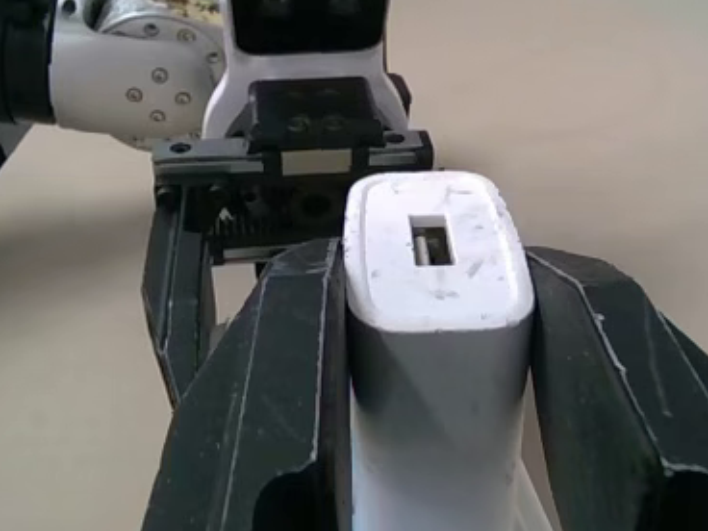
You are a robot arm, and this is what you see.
**The white charger @ [435, 351] further away than the surface at [281, 77]? Answer in JSON.**
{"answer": false}

**Who's closer to the camera, the surface at [522, 272] or the surface at [329, 62]? Answer in JSON.**
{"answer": "surface at [522, 272]"}

**I need to know: is the surface at [349, 156] nearer the camera than the surface at [52, 287] is? Answer in JSON.**
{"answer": true}

**Please tell me the depth of the surface at [164, 54] as seen from the camera. (in millimeters) Answer in JSON.**
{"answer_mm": 264}

**How far back from the lens is the surface at [468, 408] (millimeters)? Answer in JSON.**
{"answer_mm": 92}

**Straight-line distance, the white charger @ [435, 351] to the surface at [349, 156] (millimeters)? Answer in JSON.**
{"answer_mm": 112}

**What's the 3D distance the surface at [329, 62] to the surface at [164, 54] (millimeters)? Answer in JSON.**
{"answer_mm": 91}

